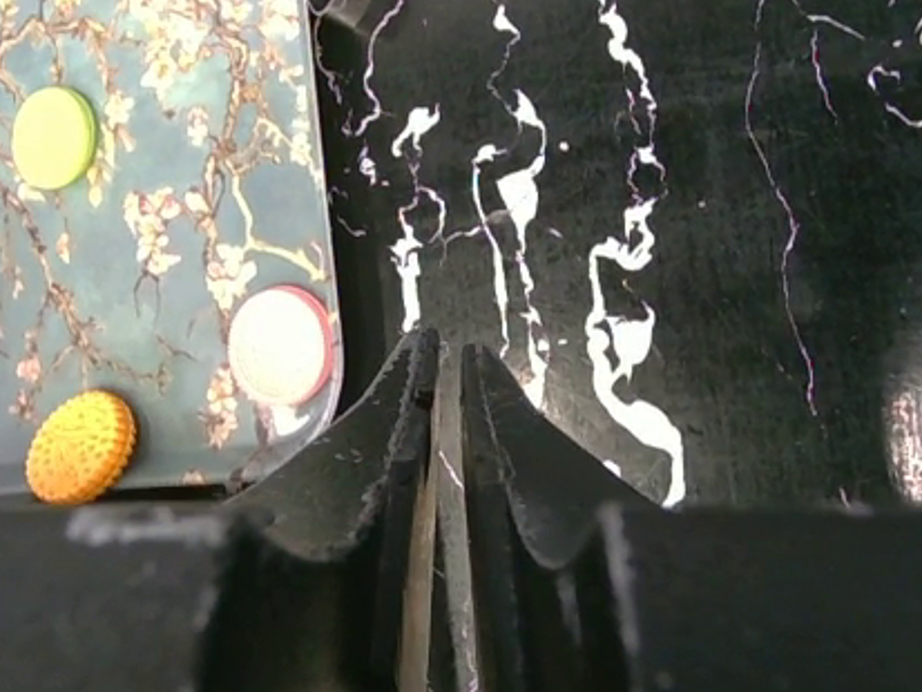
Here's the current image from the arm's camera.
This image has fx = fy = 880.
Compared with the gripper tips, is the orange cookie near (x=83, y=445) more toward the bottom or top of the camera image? bottom
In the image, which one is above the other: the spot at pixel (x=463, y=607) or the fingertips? the fingertips
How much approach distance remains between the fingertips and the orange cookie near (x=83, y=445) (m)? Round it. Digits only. 0.08
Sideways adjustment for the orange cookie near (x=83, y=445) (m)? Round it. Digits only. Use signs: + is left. 0.15
